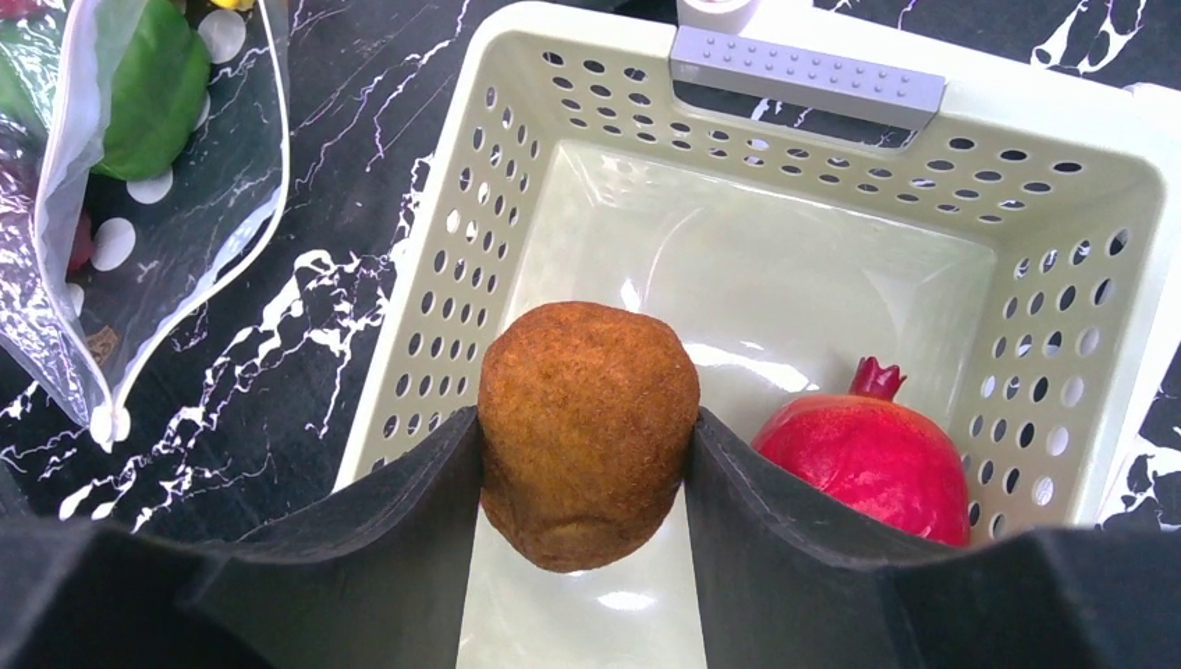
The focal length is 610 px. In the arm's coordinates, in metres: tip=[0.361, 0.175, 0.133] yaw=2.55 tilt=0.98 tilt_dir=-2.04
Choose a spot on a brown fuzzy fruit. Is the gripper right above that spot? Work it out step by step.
Brown fuzzy fruit: pixel (588, 404)
Going straight down, the gripper lands at: (559, 412)
Offset right in the image ≈ 0.011 m
Offset up in the image ≈ 0.001 m
Image right, in the arm's axes = (cos(yaw), sin(yaw)) = (cos(2.55), sin(2.55)) = (-0.830, 0.558)
Image up, in the arm's axes = (-sin(yaw), cos(yaw)) = (-0.558, -0.830)
Move = offset right * image right + offset up * image up = 0.011 * (-0.830, 0.558) + 0.001 * (-0.558, -0.830) = (-0.010, 0.005) m
Target = tip + move = (0.361, 0.175) + (-0.010, 0.005) = (0.351, 0.180) m
Distance to move = sqrt((-0.010)^2 + 0.005^2) = 0.011 m
Lined up (within 0.02 m)? 0.011 < 0.02, so yes
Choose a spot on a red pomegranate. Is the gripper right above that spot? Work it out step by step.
Red pomegranate: pixel (864, 460)
Going straight down, the gripper lands at: (559, 412)
Offset right in the image ≈ 0.083 m
Offset up in the image ≈ -0.016 m
Image right, in the arm's axes = (cos(yaw), sin(yaw)) = (cos(2.55), sin(2.55)) = (-0.830, 0.558)
Image up, in the arm's axes = (-sin(yaw), cos(yaw)) = (-0.558, -0.830)
Move = offset right * image right + offset up * image up = 0.083 * (-0.830, 0.558) + (-0.016) * (-0.558, -0.830) = (-0.060, 0.060) m
Target = tip + move = (0.361, 0.175) + (-0.060, 0.060) = (0.301, 0.235) m
Distance to move = sqrt((-0.060)^2 + 0.060^2) = 0.085 m
Lined up (within 0.02 m)? 0.085 >= 0.02, so no
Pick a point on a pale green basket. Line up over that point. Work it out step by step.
Pale green basket: pixel (807, 75)
Going straight down, the gripper lands at: (559, 412)
Offset right in the image ≈ 0.068 m
Offset up in the image ≈ 0.098 m
Image right, in the arm's axes = (cos(yaw), sin(yaw)) = (cos(2.55), sin(2.55)) = (-0.830, 0.558)
Image up, in the arm's axes = (-sin(yaw), cos(yaw)) = (-0.558, -0.830)
Move = offset right * image right + offset up * image up = 0.068 * (-0.830, 0.558) + 0.098 * (-0.558, -0.830) = (-0.111, -0.043) m
Target = tip + move = (0.361, 0.175) + (-0.111, -0.043) = (0.250, 0.132) m
Distance to move = sqrt((-0.111)^2 + (-0.043)^2) = 0.119 m
Lined up already (within 0.02 m)? 0.119 >= 0.02, so no
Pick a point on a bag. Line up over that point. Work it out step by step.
Bag: pixel (84, 280)
Going straight down, the gripper lands at: (559, 412)
Offset right in the image ≈ -0.286 m
Offset up in the image ≈ 0.068 m
Image right, in the arm's axes = (cos(yaw), sin(yaw)) = (cos(2.55), sin(2.55)) = (-0.830, 0.558)
Image up, in the arm's axes = (-sin(yaw), cos(yaw)) = (-0.558, -0.830)
Move = offset right * image right + offset up * image up = -0.286 * (-0.830, 0.558) + 0.068 * (-0.558, -0.830) = (0.199, -0.216) m
Target = tip + move = (0.361, 0.175) + (0.199, -0.216) = (0.560, -0.041) m
Distance to move = sqrt(0.199^2 + (-0.216)^2) = 0.294 m
Lined up already (within 0.02 m)? 0.294 >= 0.02, so no
